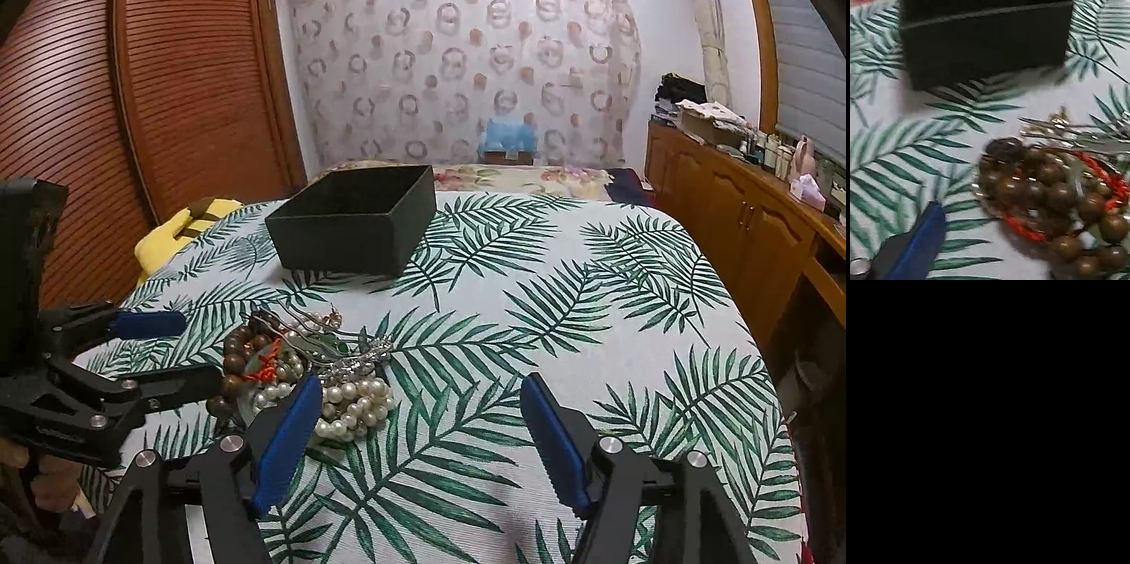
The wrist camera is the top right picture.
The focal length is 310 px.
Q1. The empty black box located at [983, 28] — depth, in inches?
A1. Depth: 8 inches.

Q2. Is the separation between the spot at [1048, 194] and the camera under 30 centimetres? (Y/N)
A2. Y

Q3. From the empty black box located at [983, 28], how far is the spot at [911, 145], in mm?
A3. About 91 millimetres apart.

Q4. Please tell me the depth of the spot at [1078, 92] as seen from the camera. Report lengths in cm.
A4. The depth is 22 centimetres.

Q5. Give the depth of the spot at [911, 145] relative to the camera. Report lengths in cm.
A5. Its depth is about 20 centimetres.

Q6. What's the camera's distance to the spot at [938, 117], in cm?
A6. The spot at [938, 117] sits about 21 centimetres away.

